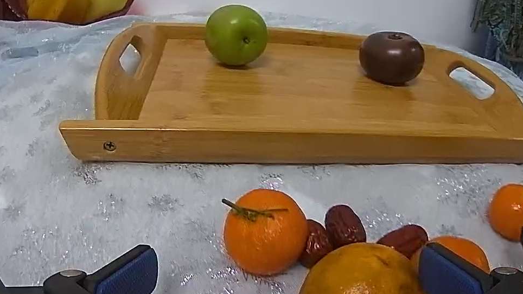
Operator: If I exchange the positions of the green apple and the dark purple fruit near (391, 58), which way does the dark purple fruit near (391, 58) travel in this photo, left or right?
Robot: left
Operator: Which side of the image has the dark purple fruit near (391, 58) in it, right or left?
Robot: right
